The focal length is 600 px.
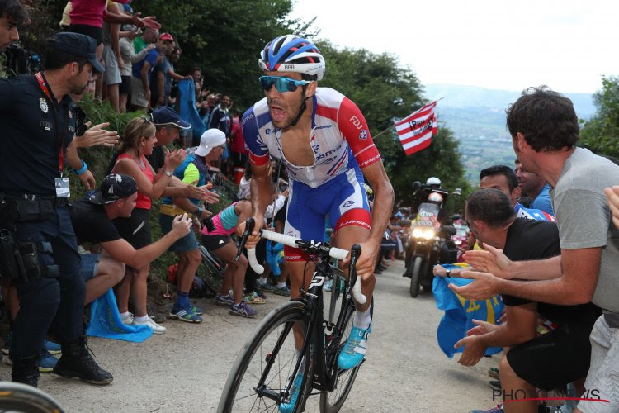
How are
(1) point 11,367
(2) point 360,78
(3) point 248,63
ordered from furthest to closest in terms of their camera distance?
(2) point 360,78
(3) point 248,63
(1) point 11,367

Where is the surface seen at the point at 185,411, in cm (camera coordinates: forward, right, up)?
(441, -92, -151)

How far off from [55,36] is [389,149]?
1317 inches

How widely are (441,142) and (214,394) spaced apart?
5028 cm

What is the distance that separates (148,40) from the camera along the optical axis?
432 inches

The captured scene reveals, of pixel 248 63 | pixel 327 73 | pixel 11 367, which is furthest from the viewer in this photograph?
pixel 327 73

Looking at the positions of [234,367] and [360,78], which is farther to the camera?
[360,78]

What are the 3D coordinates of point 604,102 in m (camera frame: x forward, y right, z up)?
(22.00, 10.84, 3.83)

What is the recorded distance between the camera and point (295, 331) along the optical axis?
3734 mm

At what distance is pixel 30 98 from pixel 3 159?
0.44 m

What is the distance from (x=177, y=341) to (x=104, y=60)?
5.12 metres

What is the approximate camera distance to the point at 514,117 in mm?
3117

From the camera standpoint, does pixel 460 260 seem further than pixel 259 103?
Yes

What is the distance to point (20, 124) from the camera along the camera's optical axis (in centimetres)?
400

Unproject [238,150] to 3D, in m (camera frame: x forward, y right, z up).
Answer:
(14.48, -1.71, 1.35)

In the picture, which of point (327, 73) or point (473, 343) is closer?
point (473, 343)

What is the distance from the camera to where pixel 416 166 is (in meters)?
50.8

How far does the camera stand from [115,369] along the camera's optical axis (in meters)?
5.17

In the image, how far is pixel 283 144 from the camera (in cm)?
448

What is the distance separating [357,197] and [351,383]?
1.59 meters

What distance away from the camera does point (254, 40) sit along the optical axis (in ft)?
61.5

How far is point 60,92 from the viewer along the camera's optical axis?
4.23 metres

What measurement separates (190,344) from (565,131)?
454 cm
